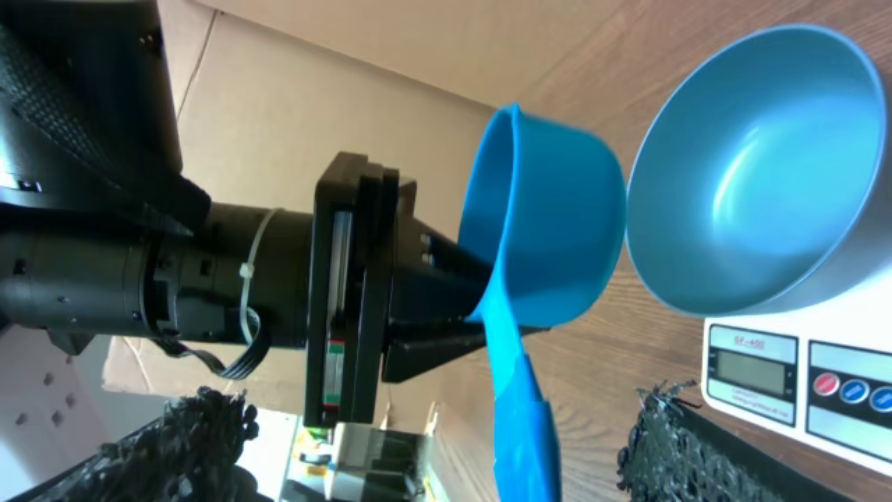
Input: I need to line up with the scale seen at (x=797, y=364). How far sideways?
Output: right: 21.6 centimeters
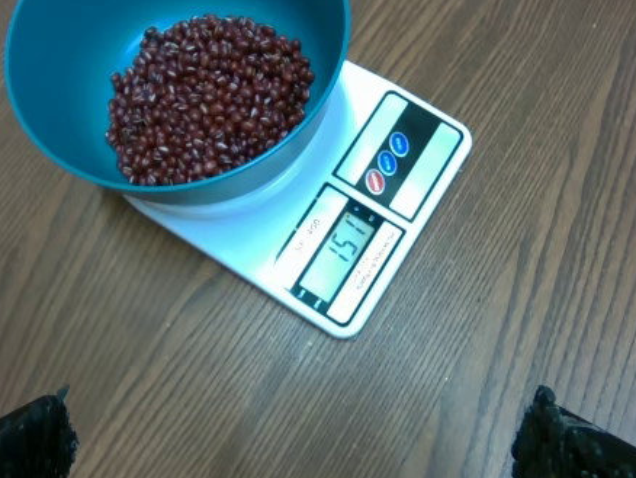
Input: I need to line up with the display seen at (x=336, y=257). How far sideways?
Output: right: 1.9 centimeters
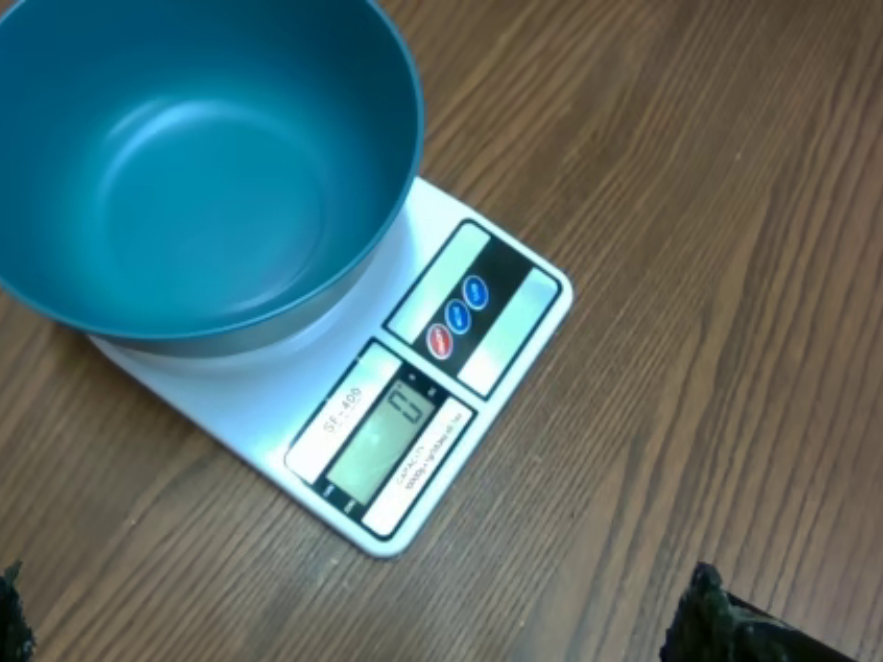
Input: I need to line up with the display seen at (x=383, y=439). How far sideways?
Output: right: 1.0 centimeters
